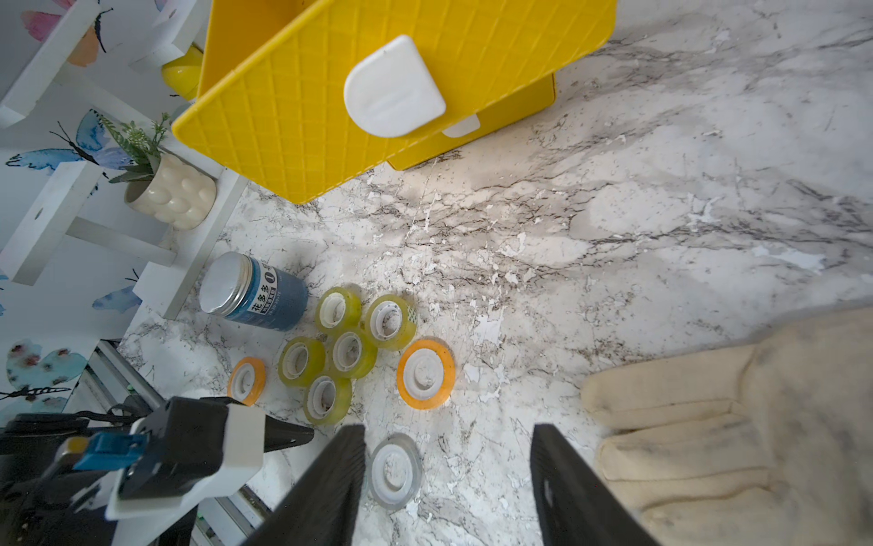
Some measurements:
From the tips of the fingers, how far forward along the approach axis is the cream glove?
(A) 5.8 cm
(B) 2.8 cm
(A) 5.8 cm
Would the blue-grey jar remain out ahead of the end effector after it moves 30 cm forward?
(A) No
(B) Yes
(A) No
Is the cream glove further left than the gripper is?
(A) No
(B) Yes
(A) No
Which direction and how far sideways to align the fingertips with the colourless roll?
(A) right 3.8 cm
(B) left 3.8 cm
(B) left 3.8 cm
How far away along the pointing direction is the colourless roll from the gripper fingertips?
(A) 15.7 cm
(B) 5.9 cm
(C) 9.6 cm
(C) 9.6 cm
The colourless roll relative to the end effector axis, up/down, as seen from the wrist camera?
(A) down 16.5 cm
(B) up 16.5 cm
(A) down 16.5 cm
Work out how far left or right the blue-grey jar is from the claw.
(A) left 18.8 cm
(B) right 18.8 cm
(A) left 18.8 cm
